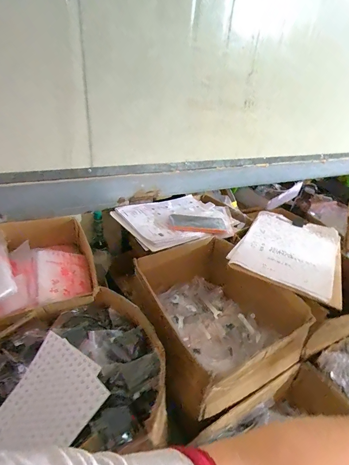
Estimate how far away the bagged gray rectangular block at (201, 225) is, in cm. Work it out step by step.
Endpoints: (168, 221), (226, 227)
Physical size ≈ 16.2 cm
Apparent size = √((226 - 168)² + (227 - 221)²) = 58 px
Focal length ≈ 270 px
Depth = focal length × physical size / apparent size = 270 × 16.2 / 58 = 75.4 cm
